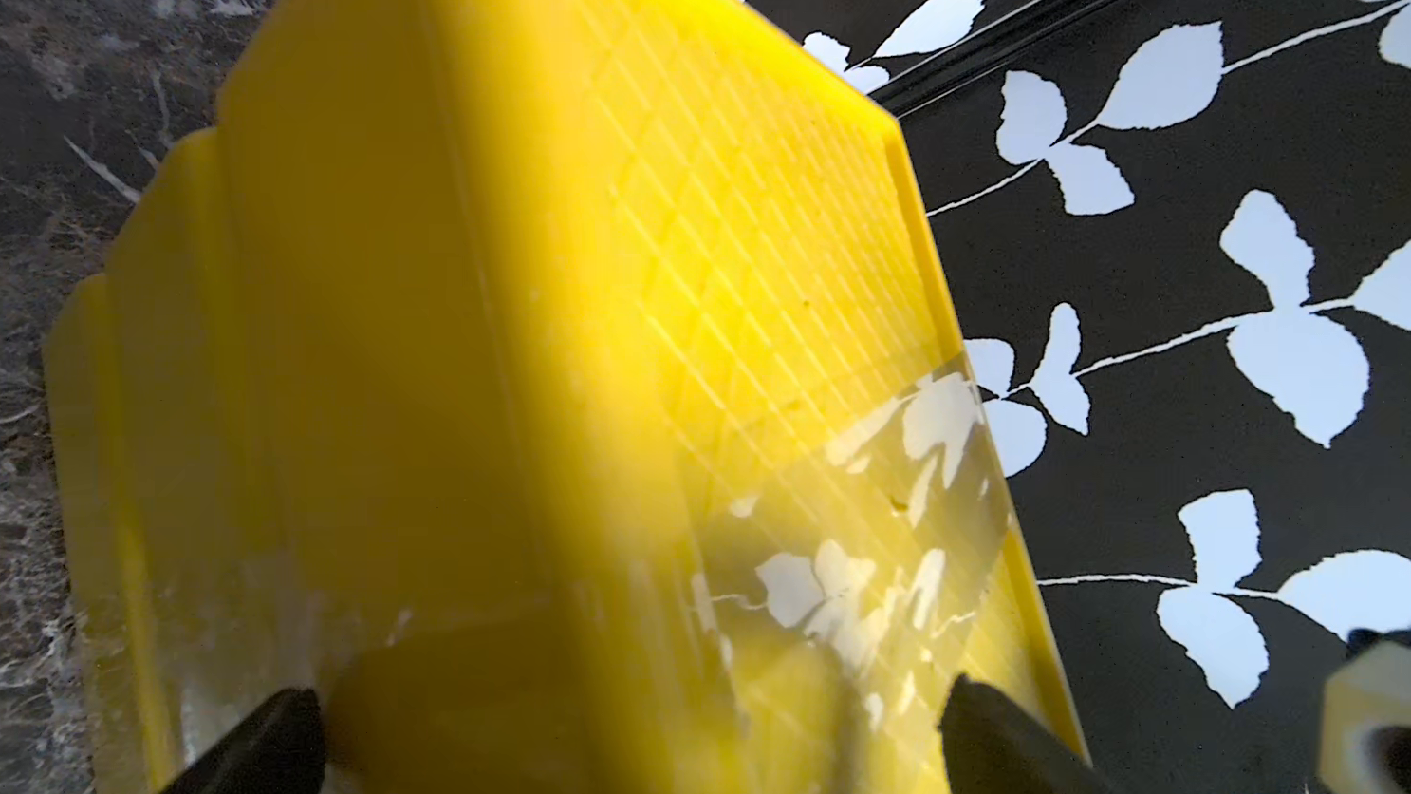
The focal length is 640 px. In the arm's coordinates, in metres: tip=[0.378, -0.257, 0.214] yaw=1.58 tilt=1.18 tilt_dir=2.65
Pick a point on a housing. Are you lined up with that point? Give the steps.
Housing: pixel (567, 389)
Spot straight below the gripper: (172, 709)
Gap right in the picture ≈ -0.041 m (measured in the arm's xy plane; from this camera angle, the point appears right of the landing spot)
Gap up in the picture ≈ 0.027 m
Picture right, in the arm's axes = (cos(yaw), sin(yaw)) = (cos(1.58), sin(1.58)) = (-0.009, 1.000)
Picture up, in the arm's axes = (-sin(yaw), cos(yaw)) = (-1.000, -0.009)
Move = gap right × picture right + gap up × picture up = -0.041 × (-0.009, 1.000) + 0.027 × (-1.000, -0.009) = (-0.027, -0.041) m
New position = tip + move = (0.378, -0.257) + (-0.027, -0.041) = (0.351, -0.298) m
Length of the move = √((-0.027)² + (-0.041)²) = 0.049 m
Lined up (within 0.02 m)? 0.049 ≥ 0.02, so no
